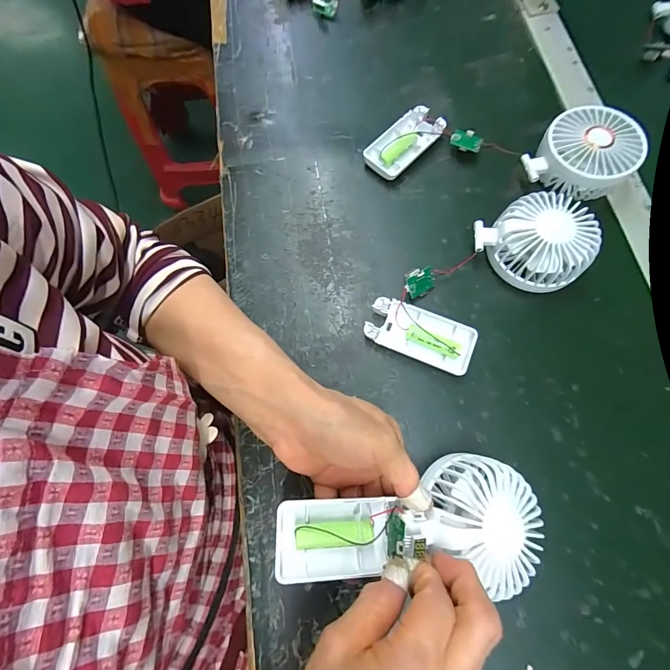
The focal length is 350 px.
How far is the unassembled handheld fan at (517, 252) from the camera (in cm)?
31.9
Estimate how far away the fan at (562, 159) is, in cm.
36.5
